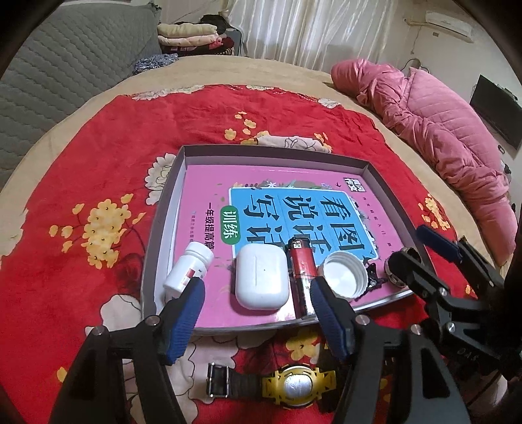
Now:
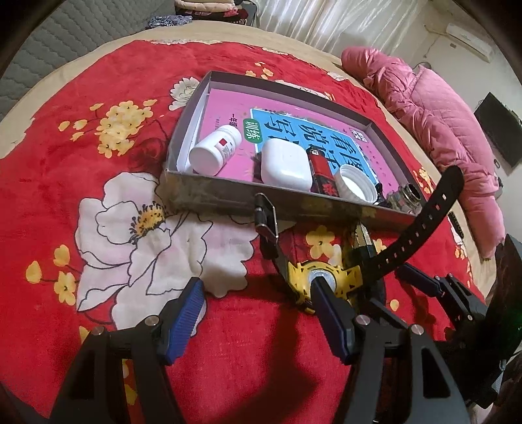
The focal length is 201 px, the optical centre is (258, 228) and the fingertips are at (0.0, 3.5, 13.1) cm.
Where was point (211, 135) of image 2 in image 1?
[180, 262]
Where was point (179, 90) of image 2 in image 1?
[155, 174]
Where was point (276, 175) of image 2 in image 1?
[248, 301]
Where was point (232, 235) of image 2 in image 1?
[214, 354]
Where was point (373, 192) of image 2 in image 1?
[364, 277]
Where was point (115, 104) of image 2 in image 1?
[94, 206]
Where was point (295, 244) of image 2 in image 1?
[274, 352]
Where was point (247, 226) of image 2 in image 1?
[227, 344]
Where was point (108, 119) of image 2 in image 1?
[91, 225]
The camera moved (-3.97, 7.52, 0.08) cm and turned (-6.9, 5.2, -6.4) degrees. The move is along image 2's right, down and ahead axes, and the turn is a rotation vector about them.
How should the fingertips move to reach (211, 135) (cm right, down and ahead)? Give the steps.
In image 1: (180, 262)
Lens distortion: too large to triangulate
Estimated depth ≈ 14.2 cm
Right of the camera ≈ -3.7 cm
Down from the camera ≈ -7.3 cm
From the fingertips = (right, down, depth) - fingertips = (-3.7, -7.3, 14.2) - (0.0, 3.5, 13.1) = (-3.7, -10.8, 1.1) cm
Between the fingers? no
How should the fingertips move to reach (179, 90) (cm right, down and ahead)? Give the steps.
In image 1: (155, 174)
Lens distortion: too large to triangulate
Estimated depth ≈ 20.9 cm
Right of the camera ≈ -10.7 cm
Down from the camera ≈ -18.7 cm
From the fingertips = (right, down, depth) - fingertips = (-10.7, -18.7, 20.9) - (0.0, 3.5, 13.1) = (-10.7, -22.2, 7.8) cm
Between the fingers? no
